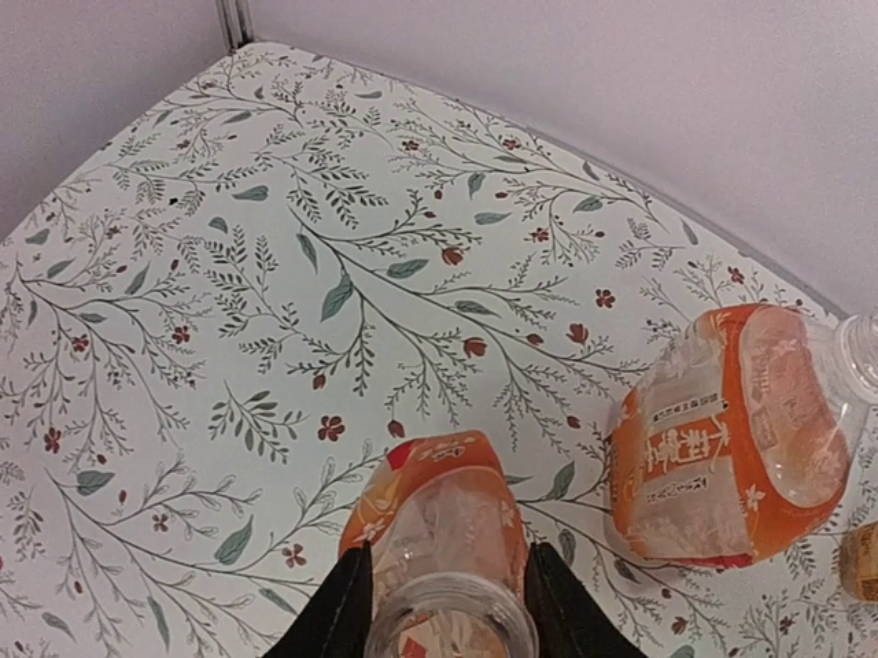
Query: Would the bottle at [736, 437] remain out ahead of the end effector after it moves 10 centimeters forward? (Y/N)
Result: N
Query: left/right distance from the fingertips to the bottle at [736, 437]
Answer in a sentence.
Result: Lining my fingers up with the bottle at [736, 437] takes a sideways move of 11.3 centimeters right.
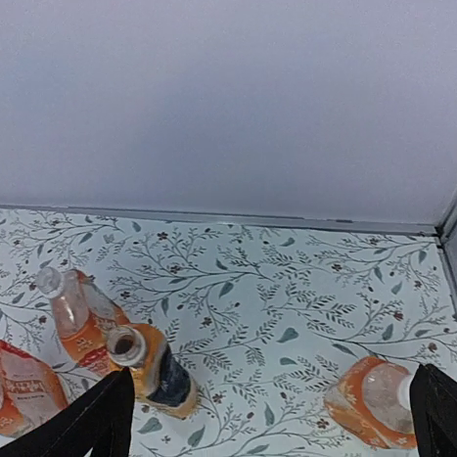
Query: Would the bottle cap at [49, 280] remain out ahead of the end effector after it moves 30 centimeters forward? (Y/N)
Result: N
Query: left/right distance from the fingertips to the bottle cap at [49, 280]
Answer in a sentence.
Result: Lining my fingers up with the bottle cap at [49, 280] takes a sideways move of 21.1 centimeters left.
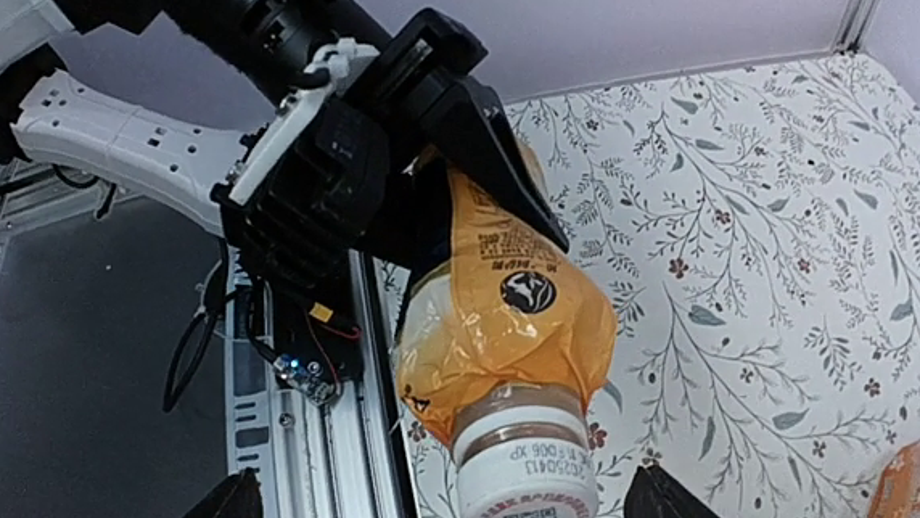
Query: left/right distance from the fingertips to the white cap at [525, 491]
Answer in a sentence.
Result: Lining my fingers up with the white cap at [525, 491] takes a sideways move of 1.5 centimeters right.
